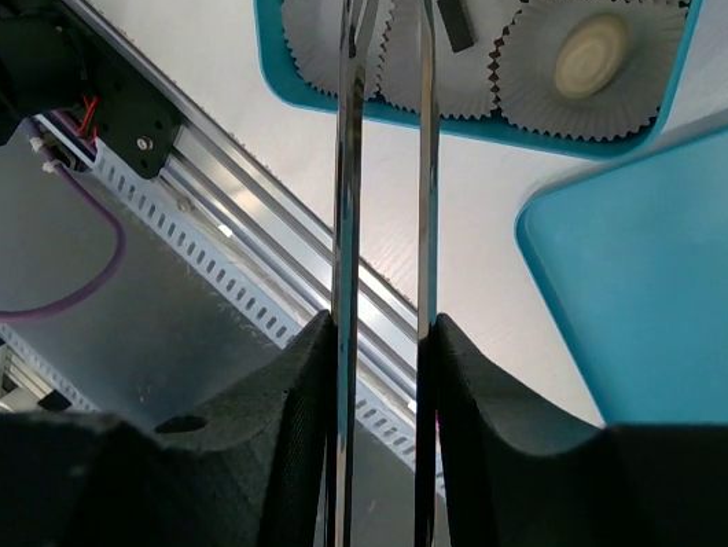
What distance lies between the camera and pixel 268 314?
440 mm

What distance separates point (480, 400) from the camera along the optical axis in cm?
8.4

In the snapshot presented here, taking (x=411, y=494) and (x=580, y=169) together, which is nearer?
(x=580, y=169)

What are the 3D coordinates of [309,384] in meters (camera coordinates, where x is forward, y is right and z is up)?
(0.096, -0.009, -0.019)

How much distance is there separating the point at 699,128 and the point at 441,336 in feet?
0.64

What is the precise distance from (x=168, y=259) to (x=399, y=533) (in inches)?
12.97

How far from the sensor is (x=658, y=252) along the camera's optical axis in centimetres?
27.1

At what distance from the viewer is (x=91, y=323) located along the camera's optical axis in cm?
58.3

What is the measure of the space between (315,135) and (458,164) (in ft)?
0.31

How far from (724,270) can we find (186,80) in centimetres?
34.2

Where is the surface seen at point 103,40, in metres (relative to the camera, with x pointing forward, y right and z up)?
(0.374, -0.180, 0.161)

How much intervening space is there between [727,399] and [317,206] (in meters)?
0.27

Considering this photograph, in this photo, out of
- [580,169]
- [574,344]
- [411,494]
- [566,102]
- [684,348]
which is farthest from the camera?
[411,494]

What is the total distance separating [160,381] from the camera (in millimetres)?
576

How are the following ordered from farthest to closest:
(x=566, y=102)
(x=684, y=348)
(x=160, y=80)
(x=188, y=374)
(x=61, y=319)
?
(x=61, y=319), (x=188, y=374), (x=160, y=80), (x=684, y=348), (x=566, y=102)

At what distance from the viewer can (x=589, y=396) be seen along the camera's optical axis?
33.7cm

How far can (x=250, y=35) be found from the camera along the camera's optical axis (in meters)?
0.32

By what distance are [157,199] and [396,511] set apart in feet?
1.12

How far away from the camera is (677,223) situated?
0.26 m

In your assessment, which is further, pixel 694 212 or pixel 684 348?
pixel 684 348

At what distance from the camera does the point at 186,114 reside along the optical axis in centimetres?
37.7

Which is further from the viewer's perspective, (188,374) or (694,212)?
(188,374)

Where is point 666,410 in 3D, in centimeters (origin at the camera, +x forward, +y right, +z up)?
(31.5, 18.3, -8.3)
